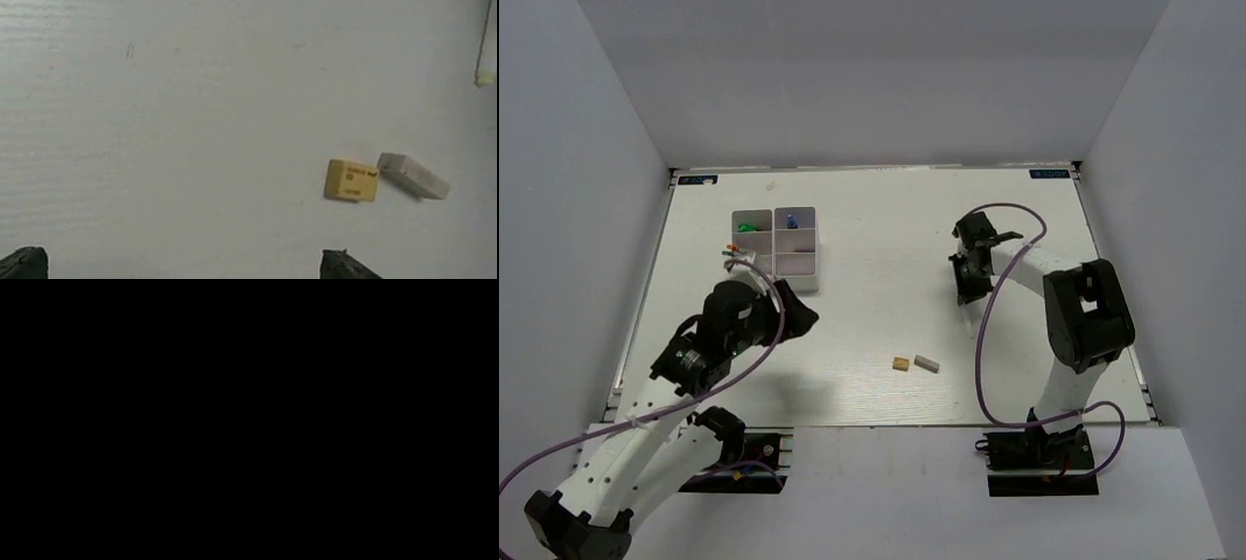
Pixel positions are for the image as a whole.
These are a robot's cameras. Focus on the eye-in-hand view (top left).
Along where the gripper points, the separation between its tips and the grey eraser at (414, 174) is 6.4 in.
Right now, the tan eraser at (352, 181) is 8.7 in from the gripper tips.
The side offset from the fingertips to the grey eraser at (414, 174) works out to 5.5 in to the right.
